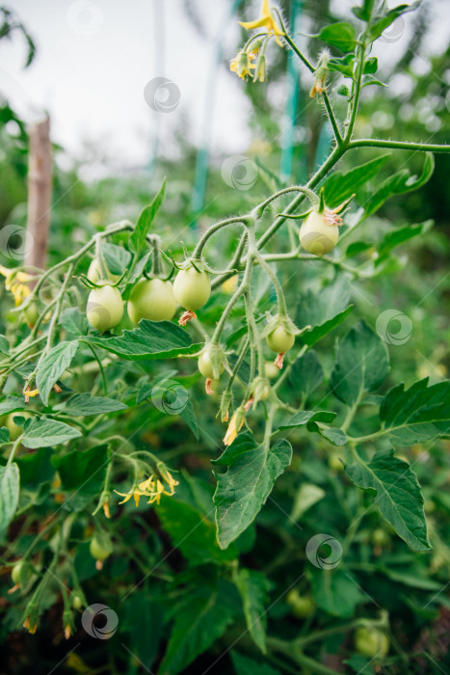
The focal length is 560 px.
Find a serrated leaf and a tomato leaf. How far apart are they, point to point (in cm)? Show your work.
Serrated leaf: pixel (149, 341), depth ~ 35.7 cm
Tomato leaf: pixel (246, 483), depth ~ 33.3 cm
Gap in the image plane ~ 10.3 cm
Depth gap = 35.7 - 33.3 = 2.4 cm
Straight-line distance = sqrt(gap in the image plane**2 + depth gap**2) = sqrt(10.3**2 + 2.4**2) = 10.6 cm
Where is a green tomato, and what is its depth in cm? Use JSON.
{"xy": [104, 308], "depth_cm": 37.1}
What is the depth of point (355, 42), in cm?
32.9
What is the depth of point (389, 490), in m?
0.357
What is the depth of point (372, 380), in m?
0.436
